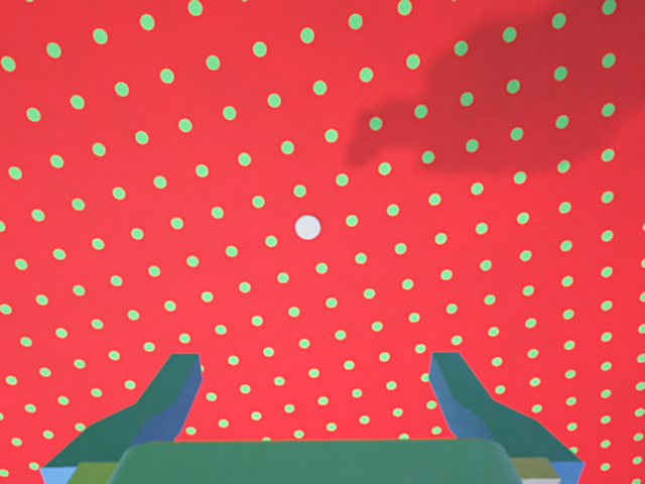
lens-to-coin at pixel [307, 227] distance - 27.3 cm
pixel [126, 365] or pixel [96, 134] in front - pixel [96, 134]
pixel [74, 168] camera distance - 25.6 cm
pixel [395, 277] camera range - 29.1 cm
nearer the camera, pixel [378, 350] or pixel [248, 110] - pixel [248, 110]
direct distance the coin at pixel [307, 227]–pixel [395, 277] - 8.4 cm
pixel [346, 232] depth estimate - 27.7 cm
